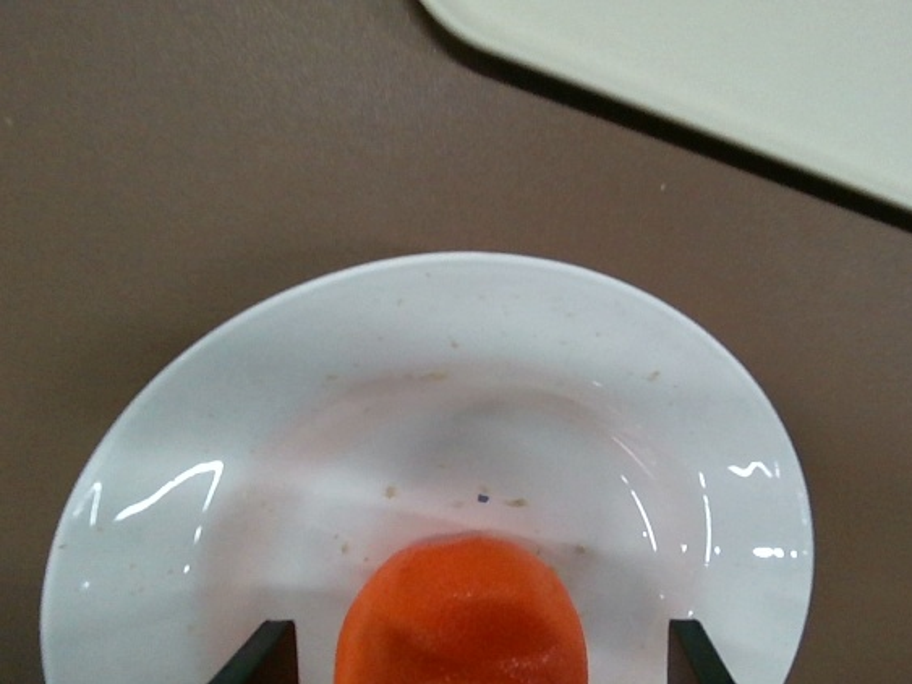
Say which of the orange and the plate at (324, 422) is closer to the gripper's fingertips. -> The orange
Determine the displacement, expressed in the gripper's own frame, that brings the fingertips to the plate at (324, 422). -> Left: 0.046 m, up: 0.053 m, forward: 0.018 m
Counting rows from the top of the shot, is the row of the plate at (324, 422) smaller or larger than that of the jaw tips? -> Smaller
